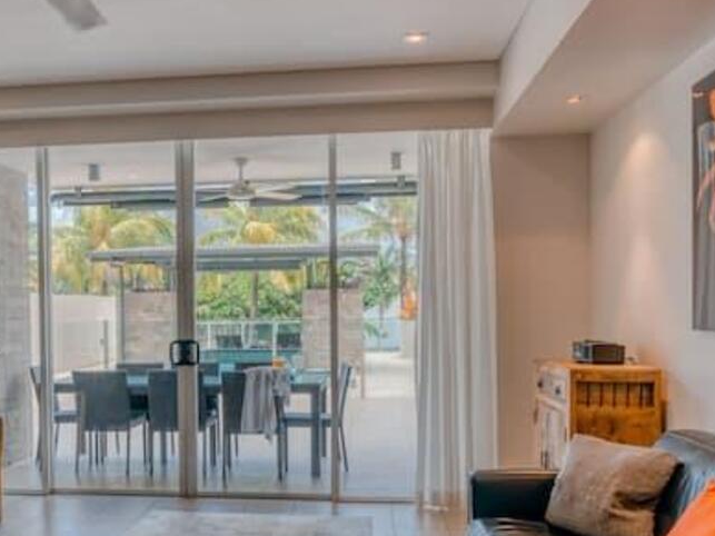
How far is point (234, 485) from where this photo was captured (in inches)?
221

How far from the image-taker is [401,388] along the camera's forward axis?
5589 mm

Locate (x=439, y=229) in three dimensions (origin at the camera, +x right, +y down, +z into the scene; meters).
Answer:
(0.50, -0.23, 5.47)

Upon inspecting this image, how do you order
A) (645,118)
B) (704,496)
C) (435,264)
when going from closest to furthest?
(704,496), (645,118), (435,264)

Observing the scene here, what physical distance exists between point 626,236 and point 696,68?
120 cm

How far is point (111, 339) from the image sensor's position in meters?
5.65

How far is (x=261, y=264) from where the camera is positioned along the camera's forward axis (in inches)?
223

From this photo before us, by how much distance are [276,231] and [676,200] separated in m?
2.58

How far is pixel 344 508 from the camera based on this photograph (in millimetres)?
5365

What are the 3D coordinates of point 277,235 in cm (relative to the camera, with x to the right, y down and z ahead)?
(-58, -22, 567)

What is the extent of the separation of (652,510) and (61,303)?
4102mm

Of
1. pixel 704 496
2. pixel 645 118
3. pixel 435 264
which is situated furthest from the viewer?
pixel 435 264

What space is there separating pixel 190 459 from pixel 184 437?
0.16m

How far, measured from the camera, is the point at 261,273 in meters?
5.66

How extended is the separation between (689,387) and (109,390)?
3638 mm

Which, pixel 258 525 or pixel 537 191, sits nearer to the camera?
pixel 258 525

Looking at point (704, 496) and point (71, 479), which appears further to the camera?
point (71, 479)

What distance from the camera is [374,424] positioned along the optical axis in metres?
5.69

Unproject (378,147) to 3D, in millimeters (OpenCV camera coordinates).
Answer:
(106, -790, 5640)

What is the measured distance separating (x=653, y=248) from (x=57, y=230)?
384 centimetres

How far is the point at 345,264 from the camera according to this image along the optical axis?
5650mm

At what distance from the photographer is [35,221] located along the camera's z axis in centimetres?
565

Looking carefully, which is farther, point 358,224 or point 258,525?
point 358,224
